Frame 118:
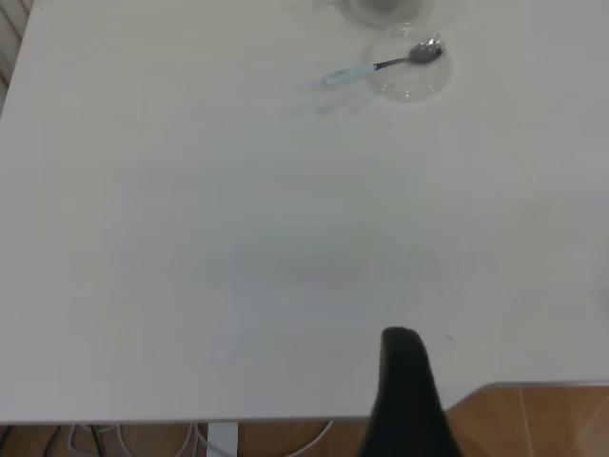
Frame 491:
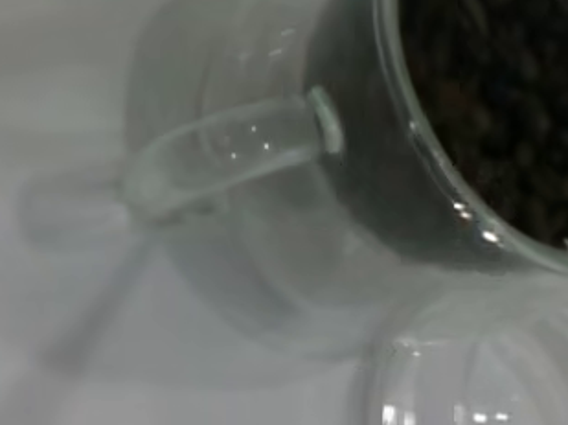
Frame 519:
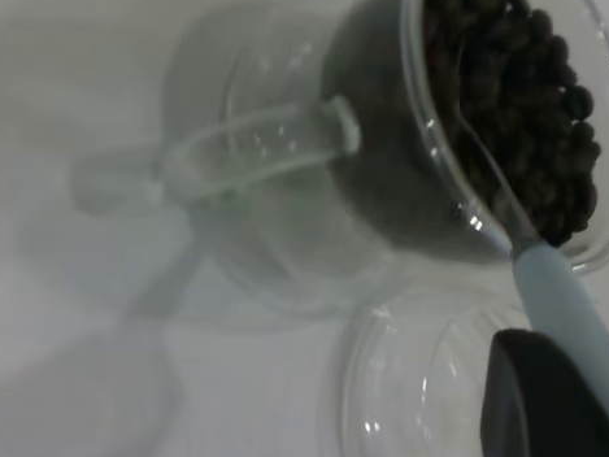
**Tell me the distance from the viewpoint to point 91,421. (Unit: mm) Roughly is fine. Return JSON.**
{"estimate_mm": 186}

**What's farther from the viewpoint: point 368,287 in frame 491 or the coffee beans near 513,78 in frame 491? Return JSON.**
{"estimate": "point 368,287 in frame 491"}

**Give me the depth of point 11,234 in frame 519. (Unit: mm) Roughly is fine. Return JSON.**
{"estimate_mm": 181}

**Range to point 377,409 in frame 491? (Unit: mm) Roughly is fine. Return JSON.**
{"estimate_mm": 278}

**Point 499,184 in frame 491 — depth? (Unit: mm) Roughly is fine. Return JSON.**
{"estimate_mm": 218}

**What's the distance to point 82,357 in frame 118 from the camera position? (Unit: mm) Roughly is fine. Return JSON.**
{"estimate_mm": 465}

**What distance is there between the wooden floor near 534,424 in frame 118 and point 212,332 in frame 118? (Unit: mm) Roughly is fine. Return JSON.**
{"estimate_mm": 867}

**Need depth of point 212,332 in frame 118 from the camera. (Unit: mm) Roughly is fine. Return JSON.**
{"estimate_mm": 473}

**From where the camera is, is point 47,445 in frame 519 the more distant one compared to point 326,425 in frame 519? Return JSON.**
{"estimate": false}

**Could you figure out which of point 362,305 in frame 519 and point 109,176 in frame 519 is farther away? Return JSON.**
{"estimate": "point 362,305 in frame 519"}

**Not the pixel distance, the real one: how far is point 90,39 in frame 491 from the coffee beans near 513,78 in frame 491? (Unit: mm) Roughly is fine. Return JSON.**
{"estimate_mm": 99}

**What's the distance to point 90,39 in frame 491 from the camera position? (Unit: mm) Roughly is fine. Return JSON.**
{"estimate_mm": 262}

